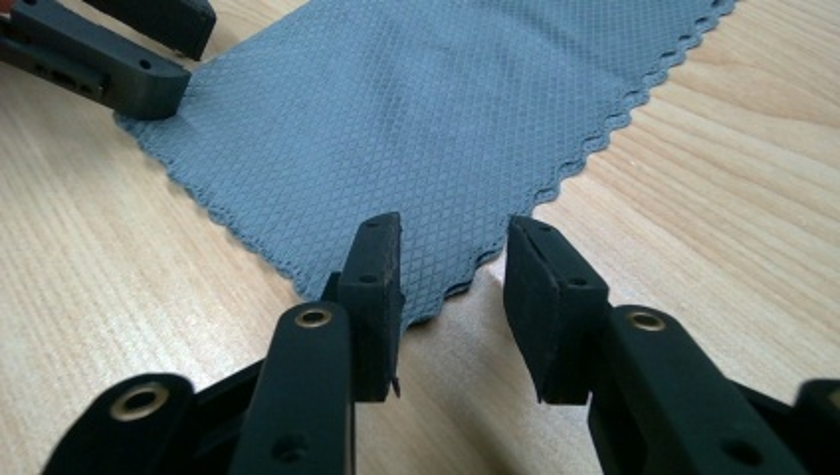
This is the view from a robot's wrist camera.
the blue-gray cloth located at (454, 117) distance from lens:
14.2 cm
